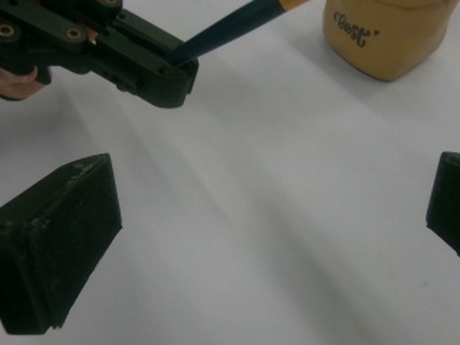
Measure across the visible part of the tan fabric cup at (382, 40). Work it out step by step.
True size ~ 7.7 cm
Endpoints: (327, 40), (442, 40)
Size in the image = 442 - 327 = 115 px
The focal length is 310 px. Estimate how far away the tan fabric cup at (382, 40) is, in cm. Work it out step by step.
Depth = focal length * true size / size in the image = 310 * 7.7 / 115 = 20.8 cm
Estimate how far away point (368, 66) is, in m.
0.219
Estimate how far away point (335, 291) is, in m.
0.159
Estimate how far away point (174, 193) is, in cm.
19.8
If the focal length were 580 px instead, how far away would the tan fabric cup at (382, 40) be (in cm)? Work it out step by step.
Depth = focal length * true size / size in the image = 580 * 7.7 / 115 = 38.8 cm
